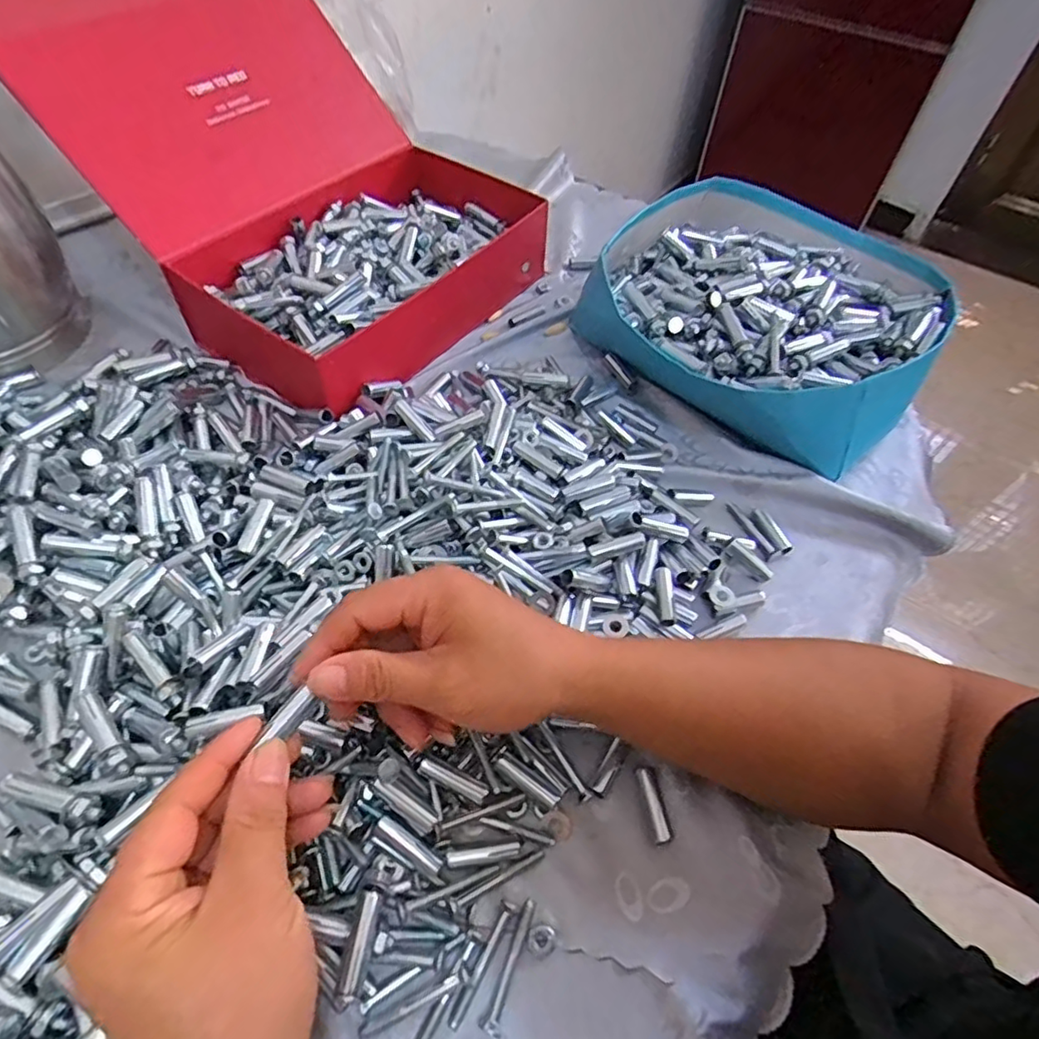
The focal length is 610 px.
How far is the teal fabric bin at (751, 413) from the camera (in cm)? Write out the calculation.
Endpoints: (612, 236), (912, 402)
Physical size ≈ 30.9 cm
Apparent size = √((912 - 612)² + (402 - 236)²) = 343 px
Distance from the camera = focal length · physical size / apparent size = 610 · 30.9 / 343 = 55.0 cm
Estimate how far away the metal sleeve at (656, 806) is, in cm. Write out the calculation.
Endpoints: (643, 767), (666, 844)
Physical size ≈ 4.5 cm
Apparent size = √((666 - 643)² + (844 - 767)²) = 80 px
Distance from the camera = focal length · physical size / apparent size = 610 · 4.5 / 80 = 34.3 cm
